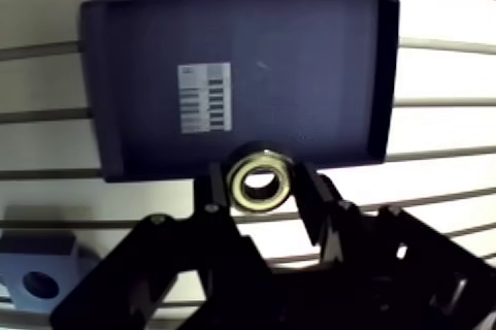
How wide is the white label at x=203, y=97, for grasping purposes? 0.037 m
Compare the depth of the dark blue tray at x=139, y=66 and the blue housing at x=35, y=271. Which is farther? The blue housing
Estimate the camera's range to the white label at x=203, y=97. 0.276 m
